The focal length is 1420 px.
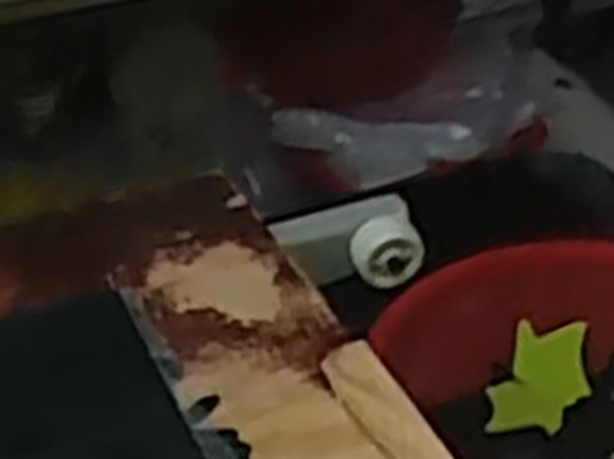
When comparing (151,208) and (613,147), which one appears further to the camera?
(613,147)

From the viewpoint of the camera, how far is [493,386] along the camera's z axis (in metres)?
1.303

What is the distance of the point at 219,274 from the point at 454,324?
0.551m

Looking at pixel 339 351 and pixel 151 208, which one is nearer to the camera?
pixel 339 351

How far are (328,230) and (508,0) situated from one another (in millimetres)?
1700

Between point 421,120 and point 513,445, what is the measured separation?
0.776 metres

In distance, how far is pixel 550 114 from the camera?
2.012 meters

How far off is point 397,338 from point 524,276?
0.134m

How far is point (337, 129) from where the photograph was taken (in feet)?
6.388

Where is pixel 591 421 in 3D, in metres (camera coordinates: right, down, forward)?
(0.259, 0.175, 1.280)

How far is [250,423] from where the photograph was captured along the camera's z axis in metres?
0.687

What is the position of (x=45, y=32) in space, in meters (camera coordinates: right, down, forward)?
(-0.305, -0.230, 1.687)

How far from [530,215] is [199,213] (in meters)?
0.818

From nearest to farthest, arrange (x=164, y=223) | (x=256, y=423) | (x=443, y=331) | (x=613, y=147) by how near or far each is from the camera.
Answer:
(x=256, y=423) → (x=164, y=223) → (x=443, y=331) → (x=613, y=147)

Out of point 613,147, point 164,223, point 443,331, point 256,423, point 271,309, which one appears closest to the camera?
point 256,423

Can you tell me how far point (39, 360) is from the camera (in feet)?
2.417

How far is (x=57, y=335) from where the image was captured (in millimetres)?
749

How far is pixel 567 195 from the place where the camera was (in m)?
1.615

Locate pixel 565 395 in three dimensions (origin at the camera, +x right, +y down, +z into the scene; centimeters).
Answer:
(23.9, 15.4, 130.3)

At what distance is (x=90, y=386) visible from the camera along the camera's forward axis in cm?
71.5

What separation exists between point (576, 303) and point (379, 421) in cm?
69.3

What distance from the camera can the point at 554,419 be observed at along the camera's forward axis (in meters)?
1.280
